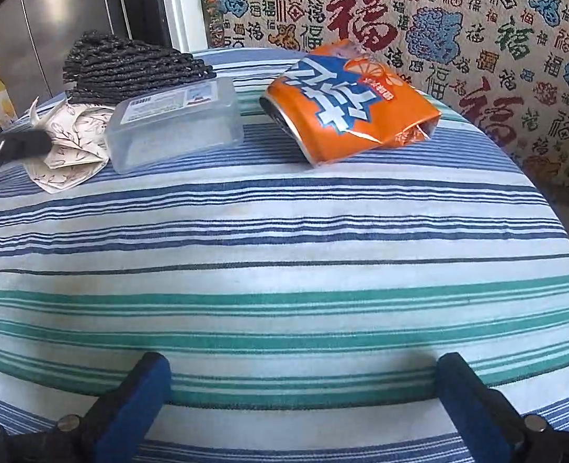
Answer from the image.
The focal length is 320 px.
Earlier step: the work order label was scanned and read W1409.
Along the viewing direction, how far away is the point at column 334, row 29?
about 46.3 cm
Would you say the round worktop seen at column 286, row 233 or the point at column 298, row 450 is farther from the camera?
the round worktop seen at column 286, row 233
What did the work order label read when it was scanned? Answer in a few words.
It read W1409.
what depth is the point at column 259, row 354 at
about 11.3 cm
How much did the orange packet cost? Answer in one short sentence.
I can't tell the price of the orange packet from the photo.
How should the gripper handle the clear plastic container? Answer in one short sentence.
Grip it gently by its sides so the plastic doesn't crack or slip.
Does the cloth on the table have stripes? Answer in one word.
Yes
